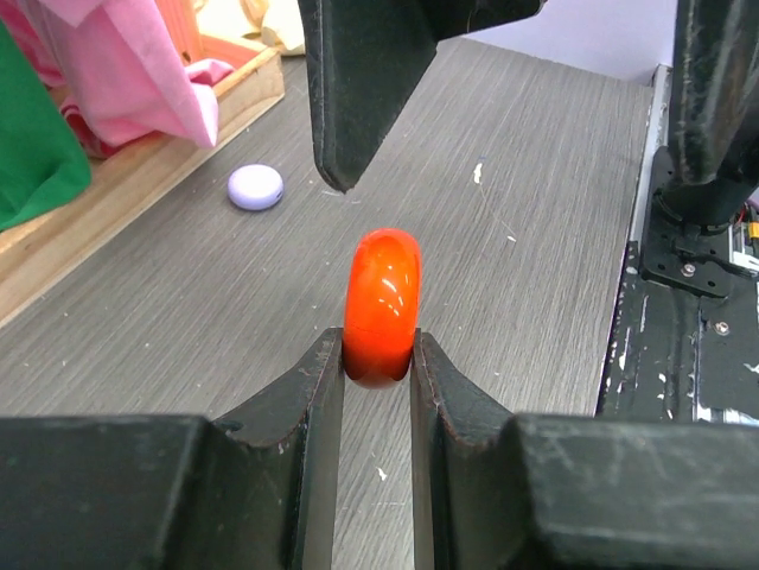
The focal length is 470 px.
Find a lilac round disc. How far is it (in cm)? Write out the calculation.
Pixel: (254, 187)
Opposite edges: (228, 187), (282, 187)
Apparent size = 282 - 228 = 54 px
True size: about 4.7 cm
Distance from the camera = focal length * true size / apparent size = 470 * 4.7 / 54 = 40.9 cm
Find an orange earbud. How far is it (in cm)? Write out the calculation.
Pixel: (386, 272)
Opposite edges: (373, 387), (390, 229)
Apparent size = sqrt((390 - 373)^2 + (387 - 229)^2) = 159 px
True size: about 4.6 cm
Distance from the camera = focal length * true size / apparent size = 470 * 4.6 / 159 = 13.6 cm
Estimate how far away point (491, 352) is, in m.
0.34
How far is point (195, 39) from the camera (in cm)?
49.7
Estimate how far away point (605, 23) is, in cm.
61.7
